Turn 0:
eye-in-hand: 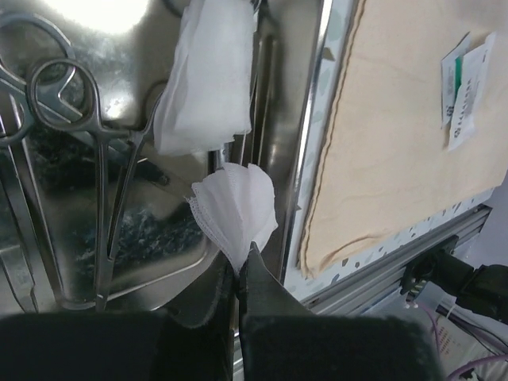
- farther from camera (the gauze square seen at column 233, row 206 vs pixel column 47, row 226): pixel column 47, row 226
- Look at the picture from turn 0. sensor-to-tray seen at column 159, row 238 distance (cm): 18.5
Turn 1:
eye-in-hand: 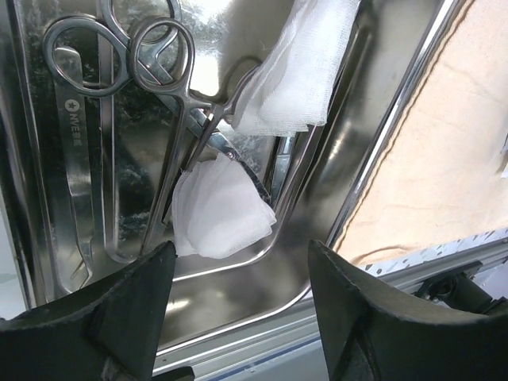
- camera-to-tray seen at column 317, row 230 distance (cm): 20.1
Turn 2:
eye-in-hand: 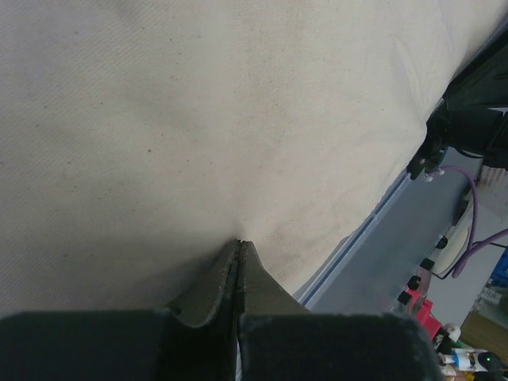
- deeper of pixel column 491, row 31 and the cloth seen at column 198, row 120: pixel column 491, row 31
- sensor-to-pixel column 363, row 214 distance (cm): 22.4
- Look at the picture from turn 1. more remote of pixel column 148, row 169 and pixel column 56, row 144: pixel column 148, row 169
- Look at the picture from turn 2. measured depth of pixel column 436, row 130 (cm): 44.2
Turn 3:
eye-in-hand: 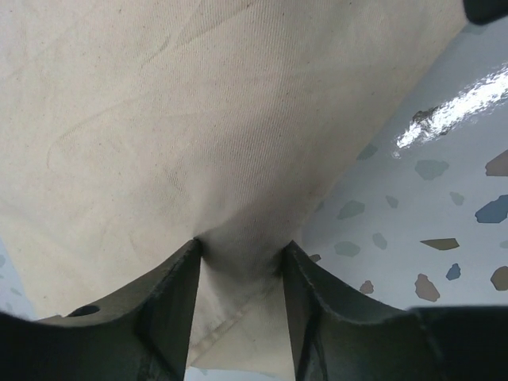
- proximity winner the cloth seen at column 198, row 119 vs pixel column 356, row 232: cloth seen at column 198, row 119
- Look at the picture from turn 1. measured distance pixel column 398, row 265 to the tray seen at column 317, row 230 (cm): 26.9
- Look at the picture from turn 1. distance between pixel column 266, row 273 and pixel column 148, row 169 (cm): 12.2
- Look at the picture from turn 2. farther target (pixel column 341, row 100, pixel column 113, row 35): pixel column 341, row 100
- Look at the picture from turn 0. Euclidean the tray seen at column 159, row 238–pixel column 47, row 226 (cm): 5.9
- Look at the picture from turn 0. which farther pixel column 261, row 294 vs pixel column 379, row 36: pixel column 379, row 36
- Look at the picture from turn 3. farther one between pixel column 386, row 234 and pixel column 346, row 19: pixel column 386, row 234
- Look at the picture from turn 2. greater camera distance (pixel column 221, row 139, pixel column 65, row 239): pixel column 221, row 139
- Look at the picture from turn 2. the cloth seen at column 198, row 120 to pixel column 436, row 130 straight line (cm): 43.7
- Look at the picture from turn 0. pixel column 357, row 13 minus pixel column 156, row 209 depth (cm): 2.8
